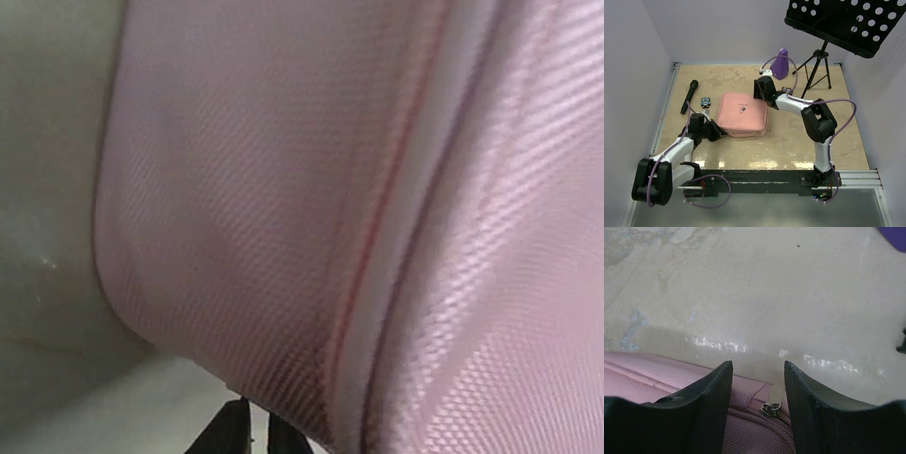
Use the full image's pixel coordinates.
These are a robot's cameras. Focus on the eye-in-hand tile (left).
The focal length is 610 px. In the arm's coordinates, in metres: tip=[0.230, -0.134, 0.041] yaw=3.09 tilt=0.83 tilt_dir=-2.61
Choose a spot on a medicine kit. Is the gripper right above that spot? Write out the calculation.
Medicine kit: at (530, 247)
Spot straight below the gripper: (184, 365)
Error right in the image ≈ -0.003 m
Error up in the image ≈ 0.058 m
Image right, in the arm's axes = (cos(yaw), sin(yaw)) = (cos(3.09), sin(3.09)) = (-0.999, 0.052)
Image up, in the arm's axes = (-sin(yaw), cos(yaw)) = (-0.052, -0.999)
Move = error right × image right + error up × image up = -0.003 × (-0.999, 0.052) + 0.058 × (-0.052, -0.999) = (0.000, -0.058) m
Goal = tip + move = (0.230, -0.134) + (0.000, -0.058) = (0.230, -0.192) m
Length of the move = √(0.000² + (-0.058)²) = 0.058 m
Lined up (within 0.02 m)? 0.058 ≥ 0.02, so no
